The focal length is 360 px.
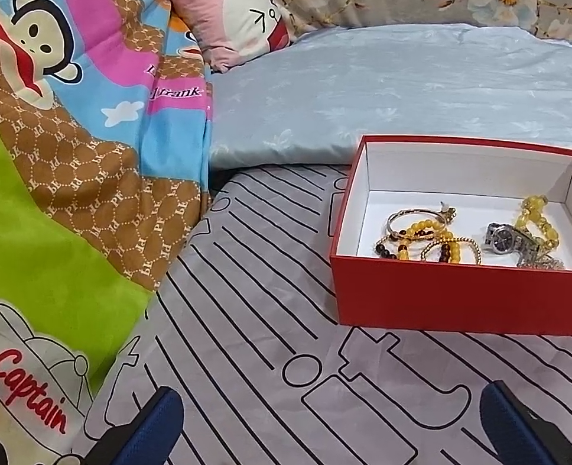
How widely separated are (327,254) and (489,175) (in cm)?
18.5

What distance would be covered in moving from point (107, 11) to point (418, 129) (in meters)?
0.547

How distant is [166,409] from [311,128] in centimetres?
40.1

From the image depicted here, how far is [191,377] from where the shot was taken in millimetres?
236

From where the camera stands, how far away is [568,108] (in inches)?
17.08

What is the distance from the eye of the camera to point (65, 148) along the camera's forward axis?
1.148 feet

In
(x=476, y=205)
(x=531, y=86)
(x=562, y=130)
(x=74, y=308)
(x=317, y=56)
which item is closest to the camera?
(x=74, y=308)

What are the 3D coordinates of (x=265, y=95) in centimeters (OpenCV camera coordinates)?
(-3.9, -23.4, 59.2)

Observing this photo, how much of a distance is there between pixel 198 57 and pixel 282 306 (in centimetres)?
60.2

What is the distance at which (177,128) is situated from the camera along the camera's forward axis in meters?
0.475

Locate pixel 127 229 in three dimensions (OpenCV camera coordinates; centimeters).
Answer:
(-19.2, -0.8, 41.0)

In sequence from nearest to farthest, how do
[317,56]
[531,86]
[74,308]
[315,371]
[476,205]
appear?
[315,371] → [74,308] → [476,205] → [531,86] → [317,56]

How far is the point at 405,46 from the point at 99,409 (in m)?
0.937

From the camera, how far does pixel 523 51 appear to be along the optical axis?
0.726 m

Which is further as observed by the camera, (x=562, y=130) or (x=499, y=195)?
(x=562, y=130)

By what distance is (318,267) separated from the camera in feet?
0.982

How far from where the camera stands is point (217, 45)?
80.8cm

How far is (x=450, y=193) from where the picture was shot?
0.349 m

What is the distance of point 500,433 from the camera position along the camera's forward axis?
75 mm

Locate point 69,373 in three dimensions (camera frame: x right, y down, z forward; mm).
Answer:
(-179, 105, 239)

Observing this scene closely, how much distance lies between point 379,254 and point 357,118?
8.88 inches

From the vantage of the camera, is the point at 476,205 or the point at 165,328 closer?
the point at 165,328

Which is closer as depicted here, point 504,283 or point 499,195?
point 504,283
